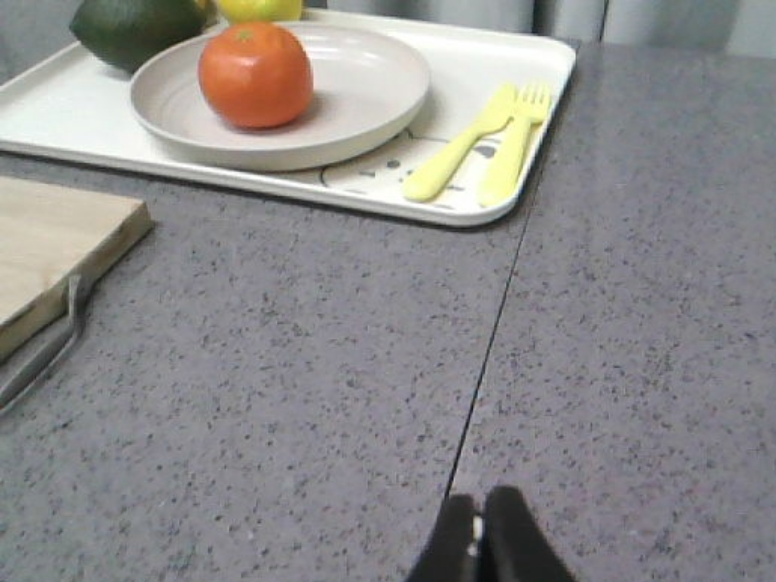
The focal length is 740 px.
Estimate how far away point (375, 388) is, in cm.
33.6
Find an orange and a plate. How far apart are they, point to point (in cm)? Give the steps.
Orange: pixel (252, 67), depth ~ 46.2 cm
Plate: pixel (369, 76), depth ~ 57.6 cm
Difference across the image ~ 6.7 cm
Depth difference = 57.6 - 46.2 = 11.4 cm
Distance = sqrt(difference across the image**2 + depth difference**2) = sqrt(6.7**2 + 11.4**2) = 13.2 cm
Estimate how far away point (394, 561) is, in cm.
27.2
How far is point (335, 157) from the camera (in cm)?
45.9
